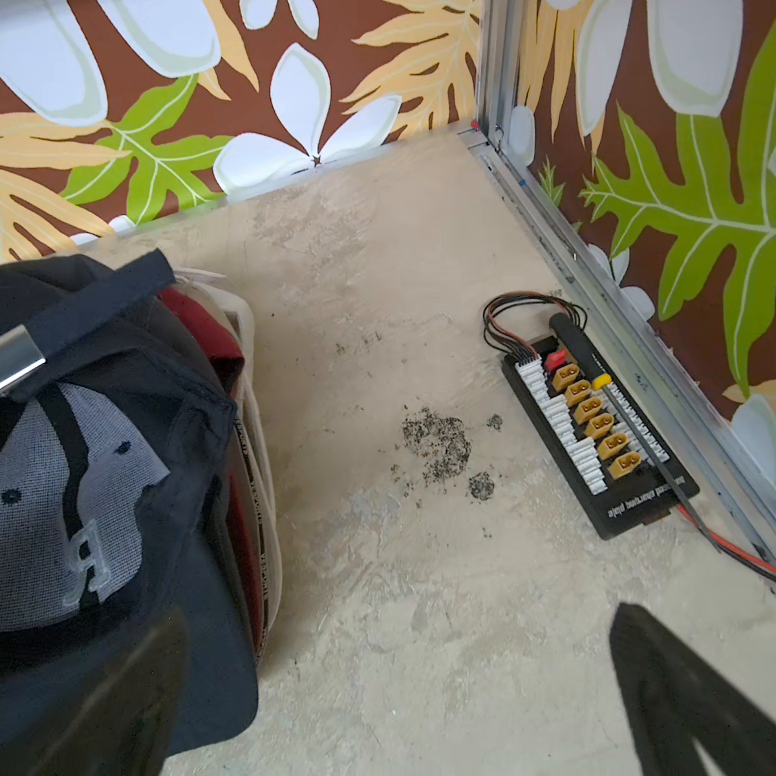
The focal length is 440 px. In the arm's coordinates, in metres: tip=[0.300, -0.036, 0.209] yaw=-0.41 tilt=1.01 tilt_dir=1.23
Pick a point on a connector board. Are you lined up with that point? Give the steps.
Connector board: pixel (593, 430)
Going straight down, the gripper lands at: (433, 658)
Gap right in the picture ≈ 0.115 m
Gap up in the picture ≈ 0.126 m
Picture right, in the arm's axes = (cos(yaw), sin(yaw)) = (cos(-0.41), sin(-0.41)) = (0.917, -0.399)
Picture up, in the arm's axes = (-sin(yaw), cos(yaw)) = (0.399, 0.917)
Move = gap right · picture right + gap up · picture up = 0.115 · (0.917, -0.399) + 0.126 · (0.399, 0.917) = (0.156, 0.070) m
Target = tip + move = (0.300, -0.036) + (0.156, 0.070) = (0.456, 0.034) m
Length of the move = √(0.156² + 0.070²) = 0.171 m
Lined up (within 0.02 m)? 0.171 ≥ 0.02, so no
